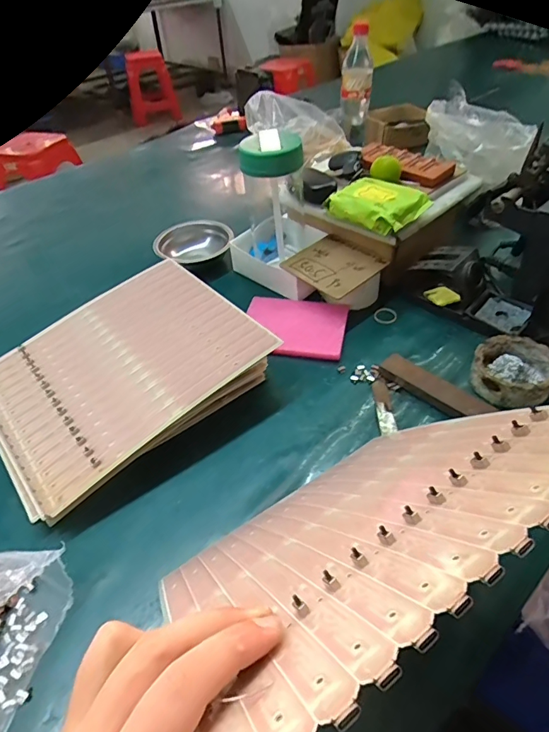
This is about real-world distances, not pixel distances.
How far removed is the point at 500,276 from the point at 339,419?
1.187ft

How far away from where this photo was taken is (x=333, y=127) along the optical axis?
0.90 m

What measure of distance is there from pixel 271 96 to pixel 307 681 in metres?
1.06

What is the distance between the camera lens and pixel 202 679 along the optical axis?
15.9 cm

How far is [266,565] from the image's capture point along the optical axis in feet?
0.89

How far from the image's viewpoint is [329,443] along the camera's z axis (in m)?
0.48

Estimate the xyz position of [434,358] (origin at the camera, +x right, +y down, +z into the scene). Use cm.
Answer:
(20.2, -0.9, 56.8)

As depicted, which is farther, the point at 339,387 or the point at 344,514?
the point at 339,387

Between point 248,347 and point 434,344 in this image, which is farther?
point 434,344

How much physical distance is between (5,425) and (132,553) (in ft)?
0.70

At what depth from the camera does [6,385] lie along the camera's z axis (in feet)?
1.73

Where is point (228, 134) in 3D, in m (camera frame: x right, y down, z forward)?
(-0.138, -0.699, 1.355)

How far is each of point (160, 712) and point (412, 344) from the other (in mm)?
531

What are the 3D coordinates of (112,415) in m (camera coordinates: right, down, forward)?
(-0.168, 0.051, 0.467)

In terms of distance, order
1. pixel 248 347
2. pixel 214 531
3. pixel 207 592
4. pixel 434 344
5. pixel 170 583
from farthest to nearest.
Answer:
pixel 434 344 > pixel 248 347 > pixel 214 531 > pixel 170 583 > pixel 207 592

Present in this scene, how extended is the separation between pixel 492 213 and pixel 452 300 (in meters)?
0.12

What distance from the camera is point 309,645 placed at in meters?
0.17

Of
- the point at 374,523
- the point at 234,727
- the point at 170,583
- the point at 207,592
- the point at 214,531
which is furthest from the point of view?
the point at 214,531

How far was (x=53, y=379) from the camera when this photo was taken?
516mm

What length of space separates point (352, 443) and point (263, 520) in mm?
142

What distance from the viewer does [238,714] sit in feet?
0.51

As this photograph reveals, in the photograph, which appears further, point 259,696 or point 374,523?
point 374,523

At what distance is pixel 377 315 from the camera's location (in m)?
0.65
